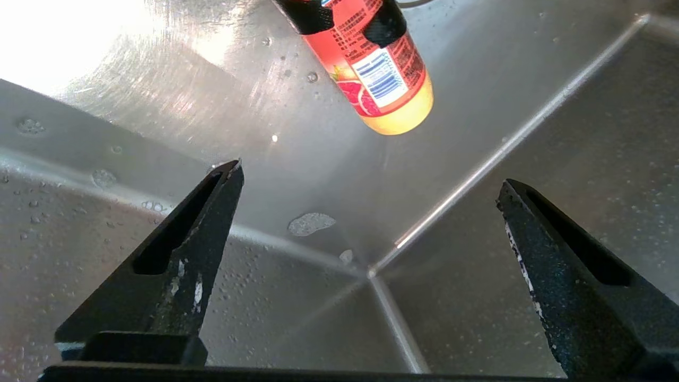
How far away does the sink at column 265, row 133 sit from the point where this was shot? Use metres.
0.264 metres

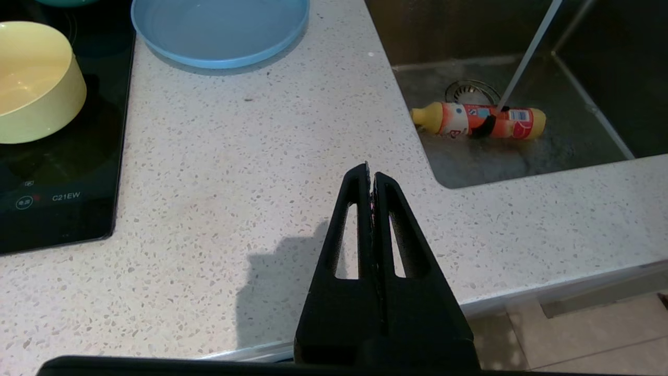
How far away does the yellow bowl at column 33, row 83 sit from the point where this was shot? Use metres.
0.332 metres

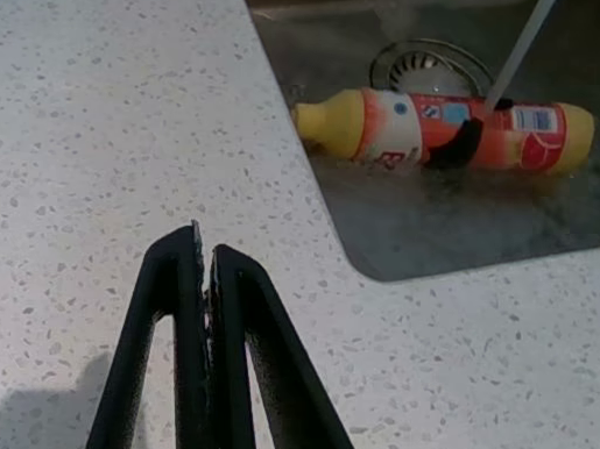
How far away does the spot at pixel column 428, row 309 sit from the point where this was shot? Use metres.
0.325 metres

